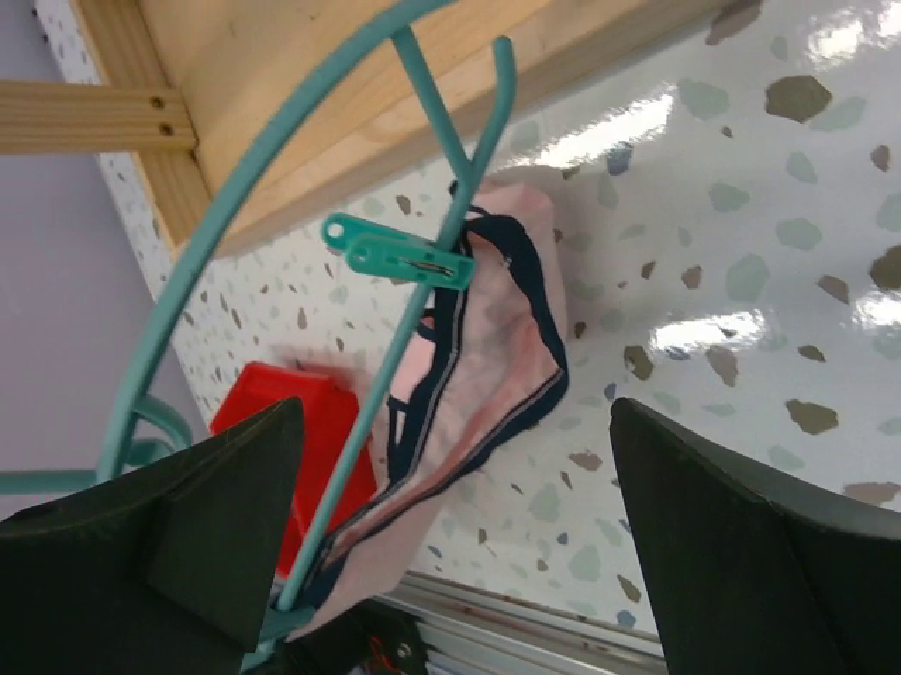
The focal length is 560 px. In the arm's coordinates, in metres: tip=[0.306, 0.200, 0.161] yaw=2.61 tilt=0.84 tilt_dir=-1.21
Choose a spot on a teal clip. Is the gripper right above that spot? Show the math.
Teal clip: at (376, 249)
Going straight down, the gripper lands at: (673, 291)
Gap right in the image ≈ -0.049 m
Gap up in the image ≈ 0.035 m
Image right, in the arm's axes = (cos(yaw), sin(yaw)) = (cos(2.61), sin(2.61)) = (-0.862, 0.507)
Image up, in the arm's axes = (-sin(yaw), cos(yaw)) = (-0.507, -0.862)
Move = gap right * image right + gap up * image up = -0.049 * (-0.862, 0.507) + 0.035 * (-0.507, -0.862) = (0.024, -0.055) m
New position = tip + move = (0.306, 0.200) + (0.024, -0.055) = (0.330, 0.145) m
Length of the move = sqrt(0.024^2 + (-0.055)^2) = 0.060 m
Lined up (within 0.02 m)? 0.060 >= 0.02, so no
